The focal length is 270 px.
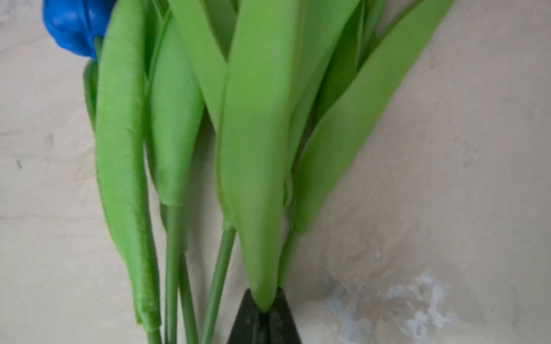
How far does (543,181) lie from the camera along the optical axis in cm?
9.7

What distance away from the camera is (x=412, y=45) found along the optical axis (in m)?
0.093

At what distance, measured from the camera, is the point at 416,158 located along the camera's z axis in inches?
4.11

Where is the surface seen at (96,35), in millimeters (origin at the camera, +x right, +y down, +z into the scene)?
(-76, -55, 107)

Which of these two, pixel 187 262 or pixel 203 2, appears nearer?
pixel 203 2

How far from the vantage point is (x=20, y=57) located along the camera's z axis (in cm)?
14.4

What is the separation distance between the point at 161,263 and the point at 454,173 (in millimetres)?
126

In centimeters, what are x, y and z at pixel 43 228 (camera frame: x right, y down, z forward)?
(-12.3, 2.8, 13.7)

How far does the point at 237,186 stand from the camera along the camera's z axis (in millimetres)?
78

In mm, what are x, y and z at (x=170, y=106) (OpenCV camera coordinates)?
(-36, -22, 90)

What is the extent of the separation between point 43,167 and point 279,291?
0.139 m

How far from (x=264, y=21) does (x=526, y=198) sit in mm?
106

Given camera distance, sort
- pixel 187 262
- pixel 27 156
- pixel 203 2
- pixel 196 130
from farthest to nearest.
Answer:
pixel 27 156 > pixel 187 262 > pixel 196 130 > pixel 203 2

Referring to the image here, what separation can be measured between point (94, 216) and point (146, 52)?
0.087 meters

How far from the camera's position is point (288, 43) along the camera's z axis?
67mm

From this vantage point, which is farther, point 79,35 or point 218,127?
point 79,35

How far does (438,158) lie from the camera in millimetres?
103

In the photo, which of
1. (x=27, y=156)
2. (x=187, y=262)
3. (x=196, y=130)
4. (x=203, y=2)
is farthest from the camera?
(x=27, y=156)

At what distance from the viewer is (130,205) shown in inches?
3.68

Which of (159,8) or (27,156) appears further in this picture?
(27,156)

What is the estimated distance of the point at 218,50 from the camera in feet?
0.246

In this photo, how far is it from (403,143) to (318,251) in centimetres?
5.2

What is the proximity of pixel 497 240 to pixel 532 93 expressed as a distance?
0.050 m
